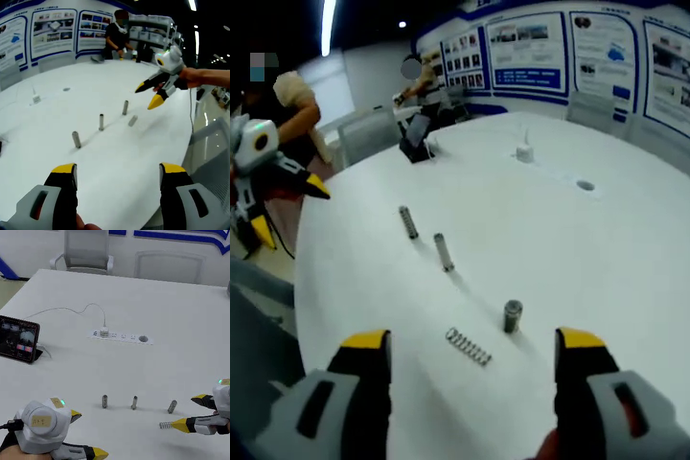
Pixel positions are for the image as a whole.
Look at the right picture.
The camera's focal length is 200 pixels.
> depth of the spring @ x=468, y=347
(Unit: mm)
181 millimeters
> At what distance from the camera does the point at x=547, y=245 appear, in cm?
26.4 centimeters
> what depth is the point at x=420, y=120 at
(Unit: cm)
57.9 centimeters
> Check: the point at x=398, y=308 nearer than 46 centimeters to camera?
yes
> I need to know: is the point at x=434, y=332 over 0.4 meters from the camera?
no
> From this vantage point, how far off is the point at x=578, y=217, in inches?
11.7 inches
